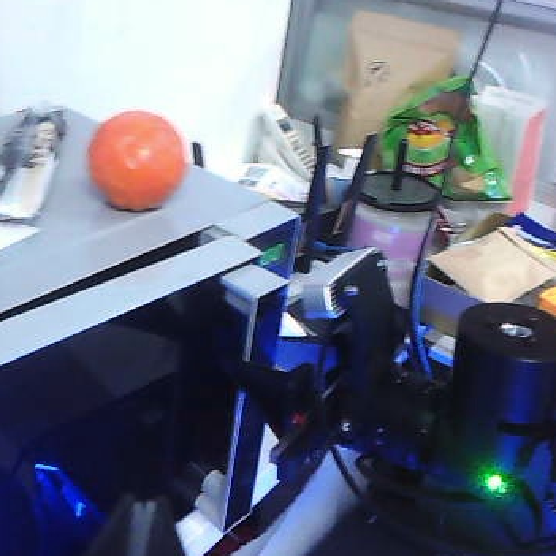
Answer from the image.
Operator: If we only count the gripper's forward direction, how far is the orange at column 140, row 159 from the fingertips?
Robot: about 41 centimeters
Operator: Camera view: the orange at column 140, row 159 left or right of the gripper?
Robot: left
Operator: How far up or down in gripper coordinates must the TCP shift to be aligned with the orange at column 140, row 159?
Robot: down 13 centimeters
